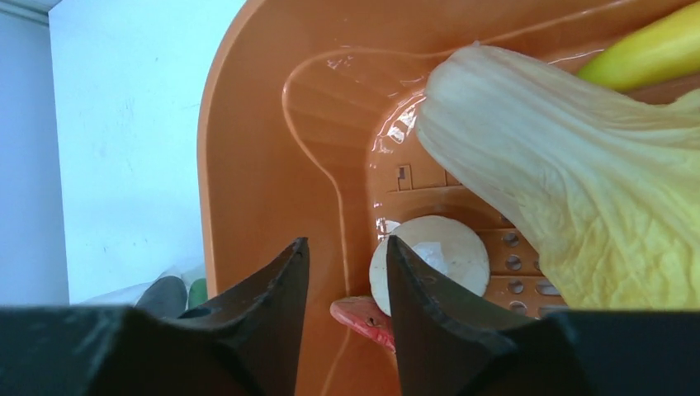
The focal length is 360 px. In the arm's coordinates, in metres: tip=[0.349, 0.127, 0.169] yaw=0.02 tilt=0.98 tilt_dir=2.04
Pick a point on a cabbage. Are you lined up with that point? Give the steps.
Cabbage: pixel (577, 157)
Where the gripper would land, going straight down: (434, 219)
Offset right in the picture ≈ 0.084 m
Offset up in the picture ≈ 0.034 m
Picture right, in the arm's axes = (cos(yaw), sin(yaw)) = (cos(0.02), sin(0.02)) = (1.000, 0.020)
Picture up, in the arm's axes = (-sin(yaw), cos(yaw)) = (-0.020, 1.000)
Move = offset right × picture right + offset up × picture up = 0.084 × (1.000, 0.020) + 0.034 × (-0.020, 1.000) = (0.083, 0.036) m
Target = tip + move = (0.349, 0.127) + (0.083, 0.036) = (0.432, 0.163) m
Distance to move = √(0.083² + 0.036²) = 0.090 m
Lined up (within 0.02 m)? 0.090 ≥ 0.02, so no
